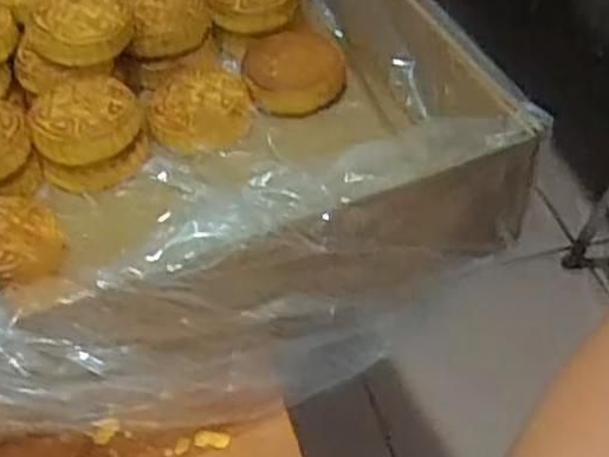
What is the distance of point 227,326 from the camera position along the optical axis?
0.42 meters

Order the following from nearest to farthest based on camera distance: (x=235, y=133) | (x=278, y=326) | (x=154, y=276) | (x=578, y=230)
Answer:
1. (x=154, y=276)
2. (x=278, y=326)
3. (x=235, y=133)
4. (x=578, y=230)

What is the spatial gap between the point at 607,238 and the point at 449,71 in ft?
2.65

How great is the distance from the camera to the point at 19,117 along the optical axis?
0.53m

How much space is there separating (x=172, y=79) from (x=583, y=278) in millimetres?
866

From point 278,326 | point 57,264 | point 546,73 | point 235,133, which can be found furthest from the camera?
point 546,73

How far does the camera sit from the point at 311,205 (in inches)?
16.03

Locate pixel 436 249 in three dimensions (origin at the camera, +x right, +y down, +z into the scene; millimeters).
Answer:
(70, 11, 457)

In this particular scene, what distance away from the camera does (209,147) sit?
0.56 meters

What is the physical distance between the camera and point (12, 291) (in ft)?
1.56

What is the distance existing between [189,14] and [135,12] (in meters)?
0.04

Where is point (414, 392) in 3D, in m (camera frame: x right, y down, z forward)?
(0.138, 0.206, 1.096)

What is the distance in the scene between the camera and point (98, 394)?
15.41 inches

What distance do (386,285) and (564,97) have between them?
0.70 m

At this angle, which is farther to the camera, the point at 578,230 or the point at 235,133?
the point at 578,230

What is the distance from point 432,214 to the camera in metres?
0.44

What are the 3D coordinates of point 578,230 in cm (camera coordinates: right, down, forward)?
(39.6, 0.2, 125.8)

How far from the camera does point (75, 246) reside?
20.41 inches

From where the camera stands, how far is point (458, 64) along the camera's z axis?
497 mm

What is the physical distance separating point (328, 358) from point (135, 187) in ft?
0.58

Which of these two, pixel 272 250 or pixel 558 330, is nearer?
pixel 272 250

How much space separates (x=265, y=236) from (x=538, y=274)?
94.8cm

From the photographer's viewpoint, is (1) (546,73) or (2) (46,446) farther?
(1) (546,73)
